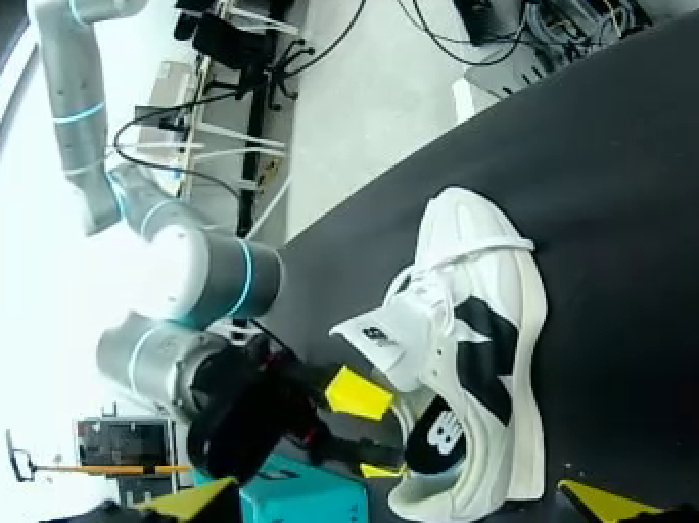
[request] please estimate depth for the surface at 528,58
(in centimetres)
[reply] 99.4 cm
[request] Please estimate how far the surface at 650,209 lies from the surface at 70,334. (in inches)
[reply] 130.2 in
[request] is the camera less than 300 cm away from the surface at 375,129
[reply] yes
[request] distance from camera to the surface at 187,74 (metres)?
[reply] 3.607 m
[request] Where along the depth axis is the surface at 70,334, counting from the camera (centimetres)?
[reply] 262.7 cm
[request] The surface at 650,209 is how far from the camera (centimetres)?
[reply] 25.7 cm
